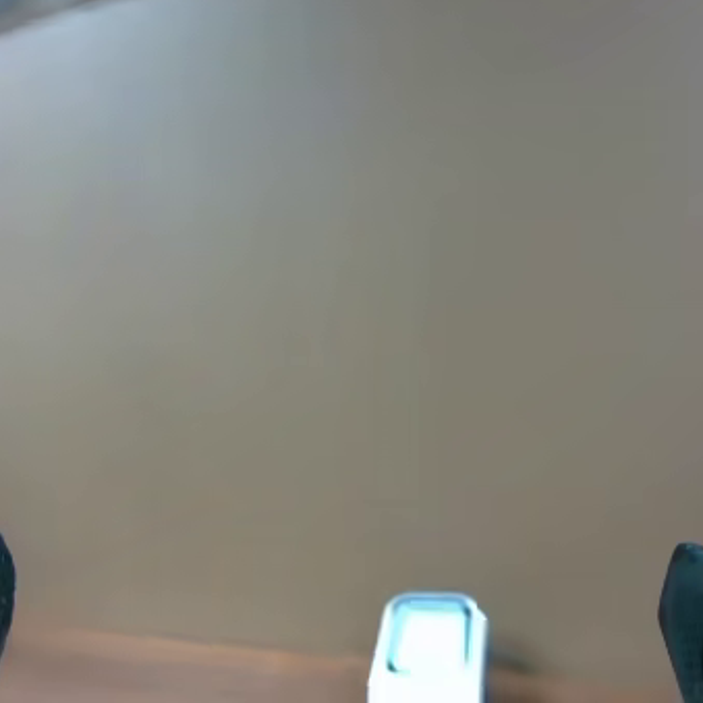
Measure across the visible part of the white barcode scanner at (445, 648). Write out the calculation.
Actual span ~ 9.4 cm
Edge pixels: (376, 648), (486, 648)
Span in the image = 486 - 376 = 110 px
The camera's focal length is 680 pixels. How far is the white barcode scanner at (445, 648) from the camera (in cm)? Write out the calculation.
Distance from the camera = focal length * actual span / span in the image = 680 * 9.4 / 110 = 58.1 cm
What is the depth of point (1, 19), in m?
0.826
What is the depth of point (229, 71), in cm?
71.8
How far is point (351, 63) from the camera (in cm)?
66.8
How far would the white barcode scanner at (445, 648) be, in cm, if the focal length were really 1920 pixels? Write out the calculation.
Distance from the camera = focal length * actual span / span in the image = 1920 * 9.4 / 110 = 164.1 cm
